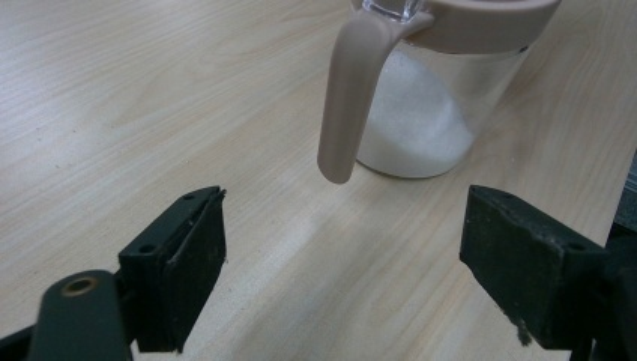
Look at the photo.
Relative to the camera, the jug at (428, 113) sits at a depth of 145 millimetres.
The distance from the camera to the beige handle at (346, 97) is 111 millimetres.
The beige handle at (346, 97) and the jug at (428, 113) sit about 52 millimetres from each other.
